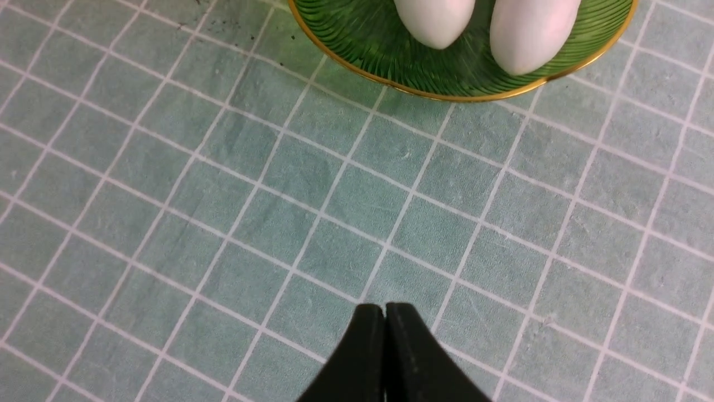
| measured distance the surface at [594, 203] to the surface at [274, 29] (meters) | 0.247 |
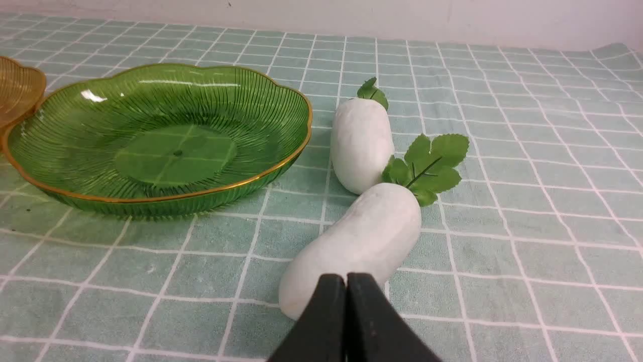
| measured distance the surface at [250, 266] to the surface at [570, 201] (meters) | 0.275 |
